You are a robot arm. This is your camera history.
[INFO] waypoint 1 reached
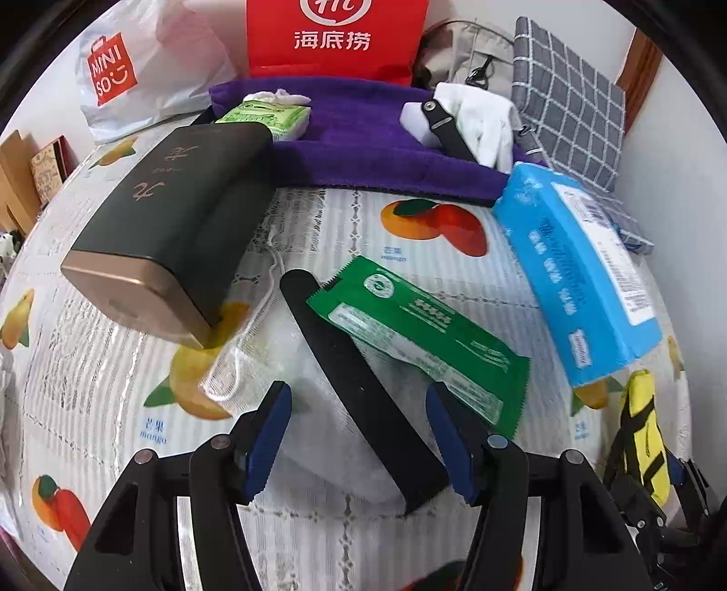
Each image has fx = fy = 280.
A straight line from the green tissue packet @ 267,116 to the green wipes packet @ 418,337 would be 21.2 cm long.
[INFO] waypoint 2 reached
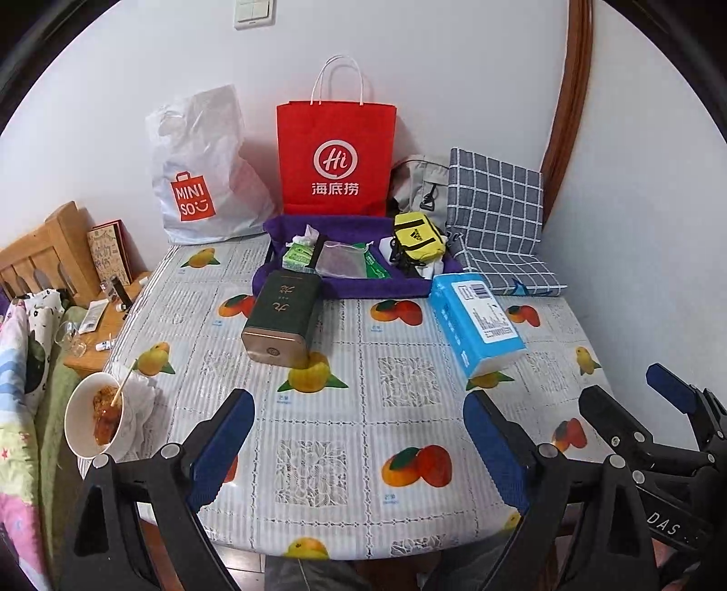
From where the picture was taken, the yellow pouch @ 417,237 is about 47.8 cm away.
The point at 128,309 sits 60.7 cm from the camera.
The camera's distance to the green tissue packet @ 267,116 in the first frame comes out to 18.1 cm.
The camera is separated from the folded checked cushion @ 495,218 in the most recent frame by 53.4 cm.
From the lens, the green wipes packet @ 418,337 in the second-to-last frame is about 13.8 cm away.
